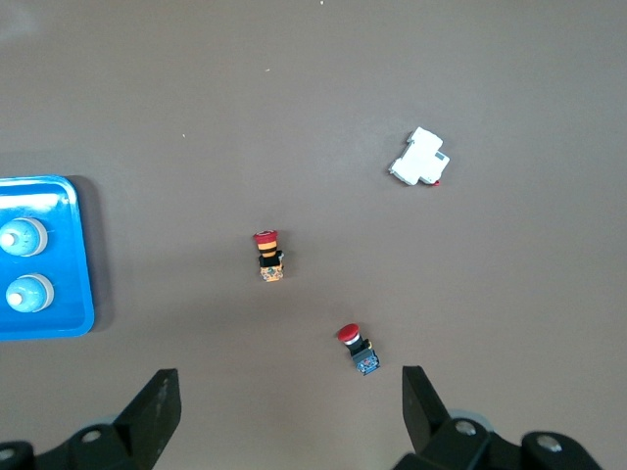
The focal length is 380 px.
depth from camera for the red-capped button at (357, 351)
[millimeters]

About 614mm from the camera.

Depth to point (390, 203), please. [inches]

23.8in or so.

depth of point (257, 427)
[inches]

Roughly 26.0in from the viewpoint.

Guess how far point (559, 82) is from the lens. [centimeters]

57.1cm or so.

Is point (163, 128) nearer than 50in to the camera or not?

yes

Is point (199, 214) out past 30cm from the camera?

yes

